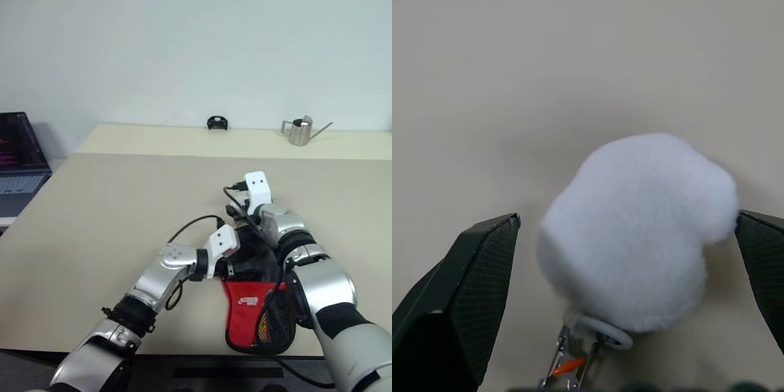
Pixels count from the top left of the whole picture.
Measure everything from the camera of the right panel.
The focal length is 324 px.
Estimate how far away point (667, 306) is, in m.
0.091
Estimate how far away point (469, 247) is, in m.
0.072
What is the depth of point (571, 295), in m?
0.089
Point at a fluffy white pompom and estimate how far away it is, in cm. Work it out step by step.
Position in the image: (639, 224)
Edge pixels: (594, 316), (678, 138)
Span in the image = √((678 − 594)² + (316 − 138)²) = 197 px
True span ≈ 5.8 cm
Distance from the camera = focal length × true span ÷ span in the image = 324 × 5.8 ÷ 197 = 9.5 cm
